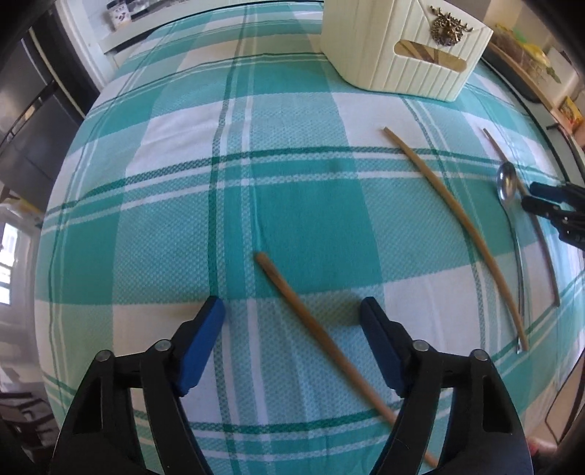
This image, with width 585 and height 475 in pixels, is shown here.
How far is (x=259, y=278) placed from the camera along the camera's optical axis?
122mm

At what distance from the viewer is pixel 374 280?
122 millimetres

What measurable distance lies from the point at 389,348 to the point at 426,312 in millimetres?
61

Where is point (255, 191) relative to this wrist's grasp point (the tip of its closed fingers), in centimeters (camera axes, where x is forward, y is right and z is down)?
(0.8, -2.2, -6.7)

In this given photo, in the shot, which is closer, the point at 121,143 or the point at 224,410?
the point at 224,410

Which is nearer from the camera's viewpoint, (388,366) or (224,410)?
(388,366)

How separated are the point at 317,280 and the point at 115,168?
19.1 centimetres

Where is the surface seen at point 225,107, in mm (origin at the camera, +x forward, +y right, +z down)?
(164, -56, -116)

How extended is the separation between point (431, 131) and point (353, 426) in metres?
0.239

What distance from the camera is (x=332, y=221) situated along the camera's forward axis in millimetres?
132

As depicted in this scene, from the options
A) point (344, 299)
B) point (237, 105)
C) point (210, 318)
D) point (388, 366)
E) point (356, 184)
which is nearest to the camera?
point (388, 366)

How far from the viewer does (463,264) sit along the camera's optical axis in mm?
123

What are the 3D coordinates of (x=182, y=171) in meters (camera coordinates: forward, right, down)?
(0.144, -0.078, -0.051)

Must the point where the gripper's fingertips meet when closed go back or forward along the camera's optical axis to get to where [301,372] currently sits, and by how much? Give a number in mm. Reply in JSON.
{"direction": "back", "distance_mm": 24}

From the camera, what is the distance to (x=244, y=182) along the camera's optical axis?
0.140 meters

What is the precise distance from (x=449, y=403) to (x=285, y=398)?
11.3 cm

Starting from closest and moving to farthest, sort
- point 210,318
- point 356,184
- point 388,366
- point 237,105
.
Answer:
point 388,366
point 210,318
point 356,184
point 237,105

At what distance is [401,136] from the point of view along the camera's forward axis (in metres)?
0.156

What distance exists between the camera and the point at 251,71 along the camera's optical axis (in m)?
0.184

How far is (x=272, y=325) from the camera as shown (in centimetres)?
11.4

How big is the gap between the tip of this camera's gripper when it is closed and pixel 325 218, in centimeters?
5.3

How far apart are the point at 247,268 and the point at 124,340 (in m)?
0.100

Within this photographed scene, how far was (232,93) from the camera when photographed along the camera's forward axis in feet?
0.561

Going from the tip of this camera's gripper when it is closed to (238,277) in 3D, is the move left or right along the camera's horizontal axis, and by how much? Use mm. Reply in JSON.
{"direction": "left", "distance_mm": 28}

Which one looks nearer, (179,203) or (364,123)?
(179,203)

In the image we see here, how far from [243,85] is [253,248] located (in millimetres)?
163

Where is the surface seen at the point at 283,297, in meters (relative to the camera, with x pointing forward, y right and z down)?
(0.119, -0.004, 0.030)
